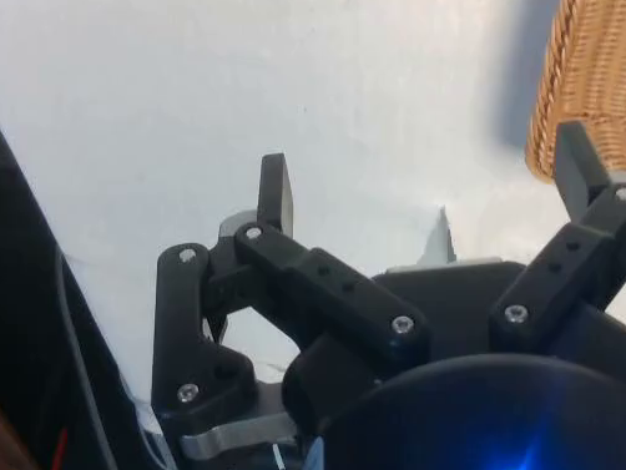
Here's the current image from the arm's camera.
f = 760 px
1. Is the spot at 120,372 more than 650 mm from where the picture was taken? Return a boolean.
true
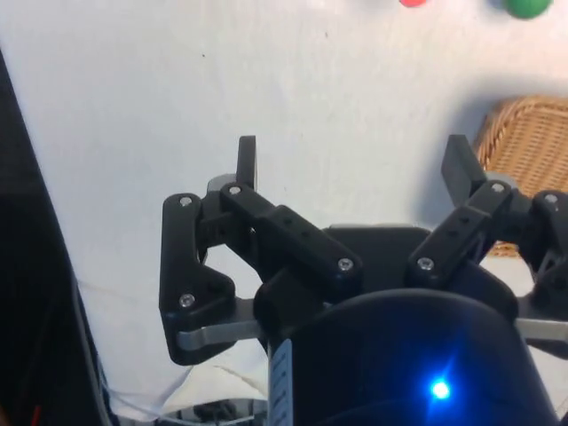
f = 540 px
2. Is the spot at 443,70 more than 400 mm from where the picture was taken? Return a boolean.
true
